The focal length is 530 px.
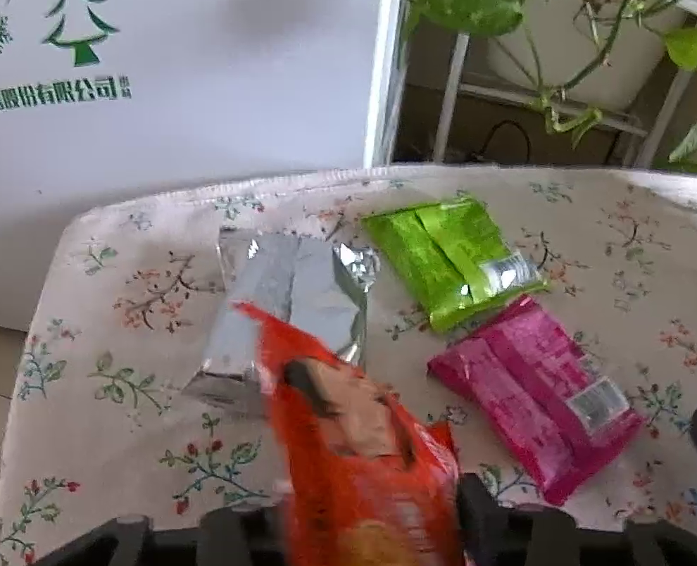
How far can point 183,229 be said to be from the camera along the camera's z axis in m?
0.29

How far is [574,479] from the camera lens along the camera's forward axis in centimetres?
17.0

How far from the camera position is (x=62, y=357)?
219mm

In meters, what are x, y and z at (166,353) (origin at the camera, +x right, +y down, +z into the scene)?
(-0.082, 0.030, 0.223)

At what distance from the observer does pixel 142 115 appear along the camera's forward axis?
314mm

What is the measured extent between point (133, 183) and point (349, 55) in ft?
0.60

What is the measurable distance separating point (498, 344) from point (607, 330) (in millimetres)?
77

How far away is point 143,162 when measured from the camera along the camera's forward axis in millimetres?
343

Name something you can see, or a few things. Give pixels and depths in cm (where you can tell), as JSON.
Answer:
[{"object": "desk", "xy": [66, 338], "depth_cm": 22.8}, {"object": "orange bag", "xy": [369, 486]}]

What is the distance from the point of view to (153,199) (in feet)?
1.02

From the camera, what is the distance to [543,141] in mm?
742

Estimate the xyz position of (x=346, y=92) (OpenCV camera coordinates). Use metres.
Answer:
(-0.002, -0.111, 0.290)

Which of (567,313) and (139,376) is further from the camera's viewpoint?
(567,313)

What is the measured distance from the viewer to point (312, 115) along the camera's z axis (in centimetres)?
30.5

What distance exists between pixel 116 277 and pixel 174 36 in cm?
14.3

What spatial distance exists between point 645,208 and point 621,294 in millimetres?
114

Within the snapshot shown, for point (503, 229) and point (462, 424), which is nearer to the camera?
point (462, 424)

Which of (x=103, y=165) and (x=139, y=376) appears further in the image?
(x=103, y=165)
